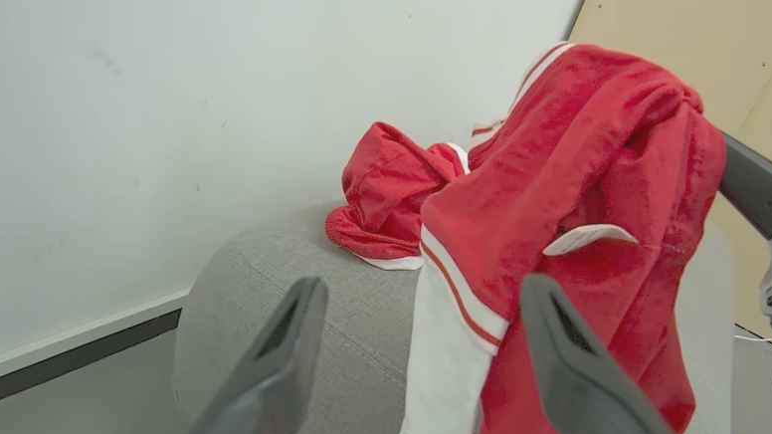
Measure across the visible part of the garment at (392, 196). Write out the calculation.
True span ≈ 12.8 cm
Edge pixels: (362, 258), (417, 146)
Span in the image = √((417 − 362)² + (258 − 146)²) = 125 px
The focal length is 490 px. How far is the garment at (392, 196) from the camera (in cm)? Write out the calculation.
Distance = focal length × true span / span in the image = 490 × 12.8 / 125 = 50.2 cm
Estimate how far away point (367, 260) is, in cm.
49.9
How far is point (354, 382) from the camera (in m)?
0.421
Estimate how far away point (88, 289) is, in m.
0.657
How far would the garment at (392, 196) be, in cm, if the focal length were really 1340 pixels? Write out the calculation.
Distance = focal length × true span / span in the image = 1340 × 12.8 / 125 = 137.2 cm
